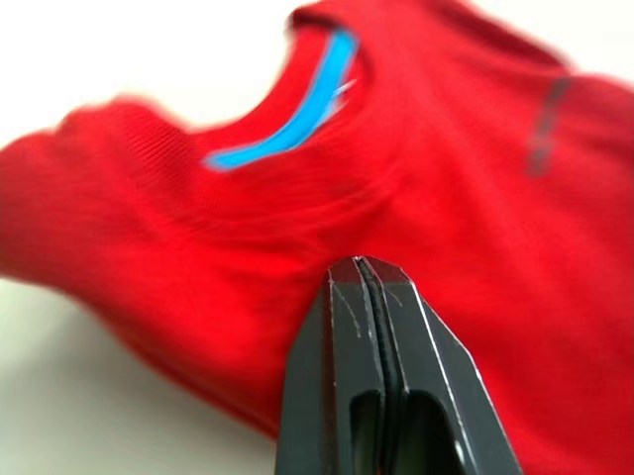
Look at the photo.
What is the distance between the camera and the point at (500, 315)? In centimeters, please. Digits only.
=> 9.7
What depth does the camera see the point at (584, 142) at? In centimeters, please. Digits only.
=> 14.3
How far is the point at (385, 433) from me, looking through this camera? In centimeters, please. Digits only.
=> 6.0
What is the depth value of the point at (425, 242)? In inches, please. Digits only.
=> 4.2
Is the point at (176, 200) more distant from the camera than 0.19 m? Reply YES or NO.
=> NO
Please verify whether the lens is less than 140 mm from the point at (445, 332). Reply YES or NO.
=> YES
